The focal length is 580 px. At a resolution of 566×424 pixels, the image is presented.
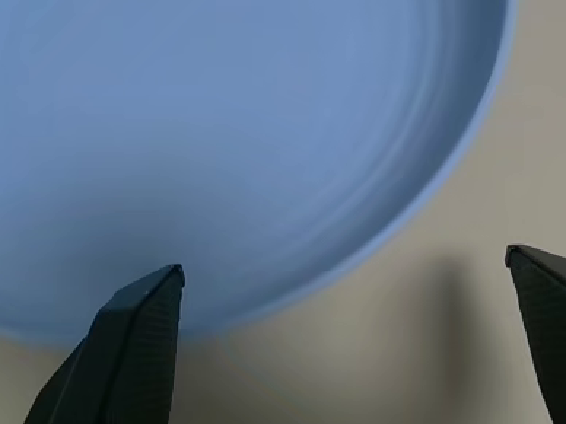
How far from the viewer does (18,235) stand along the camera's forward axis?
0.181 m

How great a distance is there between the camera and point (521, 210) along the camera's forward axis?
162mm

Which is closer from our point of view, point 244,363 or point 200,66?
point 244,363

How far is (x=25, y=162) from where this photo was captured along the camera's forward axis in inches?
7.45

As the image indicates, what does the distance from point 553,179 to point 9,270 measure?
0.543ft

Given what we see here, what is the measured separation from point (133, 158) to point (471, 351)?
0.386ft

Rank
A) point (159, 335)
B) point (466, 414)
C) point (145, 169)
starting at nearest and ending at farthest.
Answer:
point (159, 335)
point (466, 414)
point (145, 169)

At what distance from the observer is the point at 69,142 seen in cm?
19.0

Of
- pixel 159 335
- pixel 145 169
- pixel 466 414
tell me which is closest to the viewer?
pixel 159 335

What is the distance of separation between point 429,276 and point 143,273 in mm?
83

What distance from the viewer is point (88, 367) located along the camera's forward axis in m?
0.089

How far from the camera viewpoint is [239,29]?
19.5 cm

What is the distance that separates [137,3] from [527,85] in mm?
133

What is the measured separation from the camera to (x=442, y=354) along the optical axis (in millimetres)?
152

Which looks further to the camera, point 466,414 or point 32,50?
point 32,50

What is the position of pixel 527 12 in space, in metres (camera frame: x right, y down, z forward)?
(0.078, -0.064, 0.183)

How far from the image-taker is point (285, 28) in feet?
0.633

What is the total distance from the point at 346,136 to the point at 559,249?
7.0 centimetres

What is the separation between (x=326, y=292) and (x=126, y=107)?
9.0cm

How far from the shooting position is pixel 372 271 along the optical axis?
0.532 ft

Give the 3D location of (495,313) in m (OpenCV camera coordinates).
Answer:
(0.058, 0.028, 0.154)

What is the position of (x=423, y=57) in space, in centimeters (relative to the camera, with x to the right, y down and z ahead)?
(4.5, -4.9, 18.3)

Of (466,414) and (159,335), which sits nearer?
(159,335)
